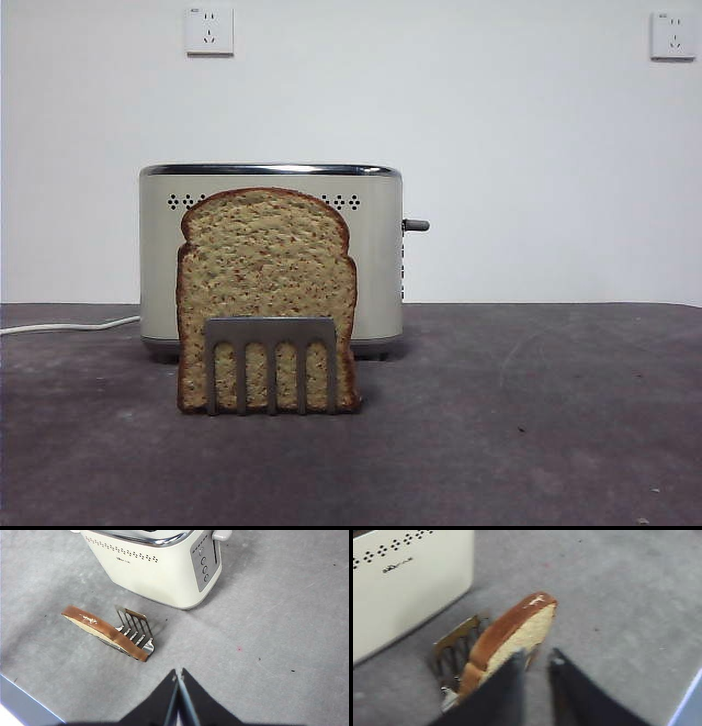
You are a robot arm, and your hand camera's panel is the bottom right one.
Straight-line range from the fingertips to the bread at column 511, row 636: 19.0 cm.
